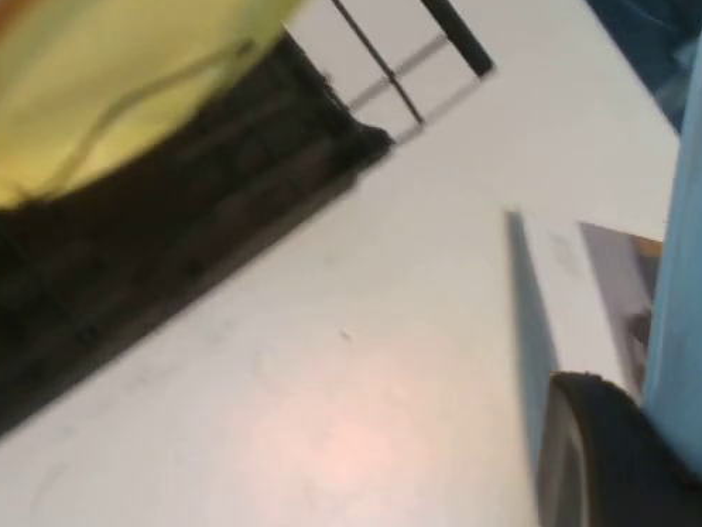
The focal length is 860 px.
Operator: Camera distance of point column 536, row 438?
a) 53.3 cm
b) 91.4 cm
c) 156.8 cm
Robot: a
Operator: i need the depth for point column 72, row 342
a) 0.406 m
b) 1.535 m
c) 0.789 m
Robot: a
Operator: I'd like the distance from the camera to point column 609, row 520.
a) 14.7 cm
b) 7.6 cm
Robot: b
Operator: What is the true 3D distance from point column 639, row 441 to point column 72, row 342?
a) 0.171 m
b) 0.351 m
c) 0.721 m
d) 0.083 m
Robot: b
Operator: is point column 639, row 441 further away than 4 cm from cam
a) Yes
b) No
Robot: a
